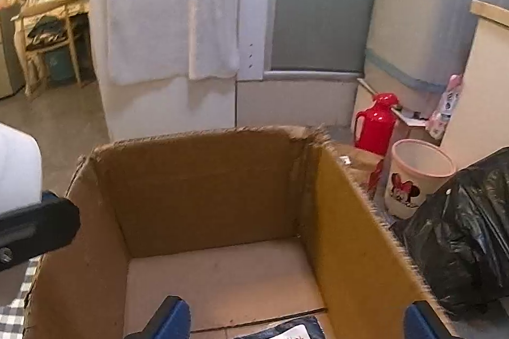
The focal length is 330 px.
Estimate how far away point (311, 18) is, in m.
1.25
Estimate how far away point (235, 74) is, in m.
1.29
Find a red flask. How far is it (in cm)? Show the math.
Pixel: (379, 119)
Edges: (355, 115), (394, 127)
Apparent size = sqrt((394 - 355)**2 + (127 - 115)**2) = 41 px
True size ~ 14.7 cm
Depth = focal length * true size / apparent size = 330 * 14.7 / 41 = 118.3 cm
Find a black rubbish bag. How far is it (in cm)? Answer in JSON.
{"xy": [477, 237], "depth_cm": 73.8}
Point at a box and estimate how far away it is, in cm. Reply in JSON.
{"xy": [252, 225], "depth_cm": 35.6}
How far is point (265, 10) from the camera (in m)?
1.18
